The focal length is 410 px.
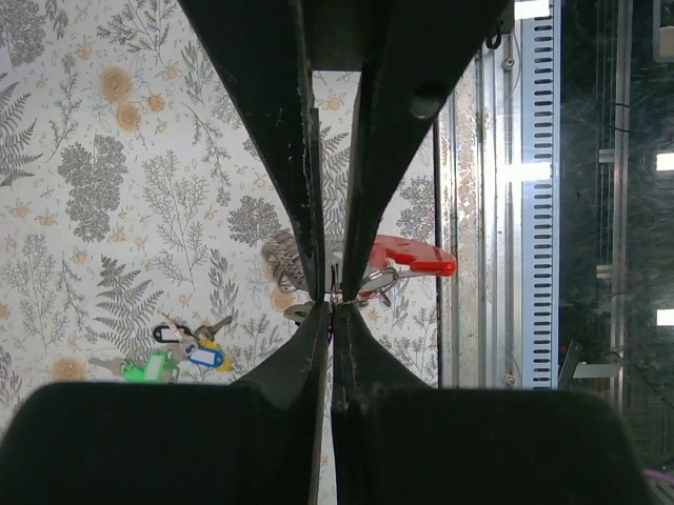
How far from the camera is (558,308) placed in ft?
1.49

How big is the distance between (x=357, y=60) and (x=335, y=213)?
0.39m

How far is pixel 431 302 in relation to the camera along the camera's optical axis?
1.538 feet

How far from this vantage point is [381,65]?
77mm

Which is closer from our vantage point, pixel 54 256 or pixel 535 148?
pixel 535 148

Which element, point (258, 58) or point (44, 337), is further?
point (44, 337)

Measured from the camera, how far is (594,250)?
445 millimetres

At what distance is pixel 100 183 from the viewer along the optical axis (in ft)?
1.61

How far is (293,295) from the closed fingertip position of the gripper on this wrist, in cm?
33.8

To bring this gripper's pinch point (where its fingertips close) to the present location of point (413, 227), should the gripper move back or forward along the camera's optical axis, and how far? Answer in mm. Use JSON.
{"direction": "forward", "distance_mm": 314}

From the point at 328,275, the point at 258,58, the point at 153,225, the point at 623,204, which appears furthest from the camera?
the point at 153,225

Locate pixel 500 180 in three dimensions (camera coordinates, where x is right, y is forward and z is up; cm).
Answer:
(17.7, 44.8, 8.5)

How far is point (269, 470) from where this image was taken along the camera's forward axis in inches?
1.67

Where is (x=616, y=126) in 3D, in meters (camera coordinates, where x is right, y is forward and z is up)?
(0.295, 0.430, 0.140)

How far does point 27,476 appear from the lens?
29 millimetres

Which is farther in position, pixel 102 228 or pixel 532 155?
pixel 102 228

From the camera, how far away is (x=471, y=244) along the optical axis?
1.503 ft

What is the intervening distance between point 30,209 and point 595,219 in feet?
2.19

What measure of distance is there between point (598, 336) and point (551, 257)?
0.10 m

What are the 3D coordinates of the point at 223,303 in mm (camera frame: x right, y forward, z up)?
(-139, 491, -55)

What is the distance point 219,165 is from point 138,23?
188 mm

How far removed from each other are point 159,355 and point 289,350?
46.7 cm

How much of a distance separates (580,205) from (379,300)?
0.24 metres

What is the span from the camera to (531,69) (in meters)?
0.43

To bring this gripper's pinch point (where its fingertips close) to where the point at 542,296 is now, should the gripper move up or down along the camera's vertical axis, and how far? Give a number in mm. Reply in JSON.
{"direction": "down", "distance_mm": 24}

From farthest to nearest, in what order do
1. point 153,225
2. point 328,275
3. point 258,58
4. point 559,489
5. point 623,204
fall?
point 153,225 → point 623,204 → point 328,275 → point 258,58 → point 559,489

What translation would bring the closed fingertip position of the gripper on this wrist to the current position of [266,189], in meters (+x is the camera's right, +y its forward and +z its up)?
(-0.080, 0.323, 0.097)
